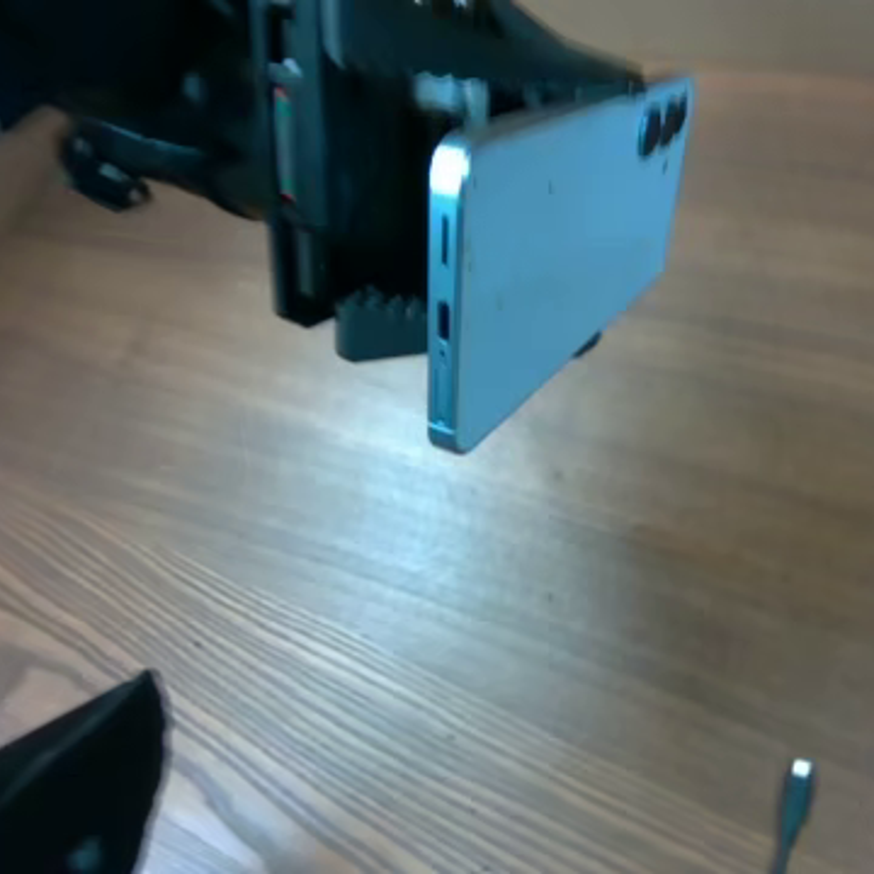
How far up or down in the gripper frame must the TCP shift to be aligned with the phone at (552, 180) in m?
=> In the gripper frame, the vertical correction needed to align with the phone at (552, 180) is 0.049 m up.
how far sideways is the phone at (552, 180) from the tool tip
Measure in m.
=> The horizontal offset in the image from the tool tip to the phone at (552, 180) is 0.002 m right.
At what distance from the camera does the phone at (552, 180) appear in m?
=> In this image, the depth of the phone at (552, 180) is roughly 0.183 m.
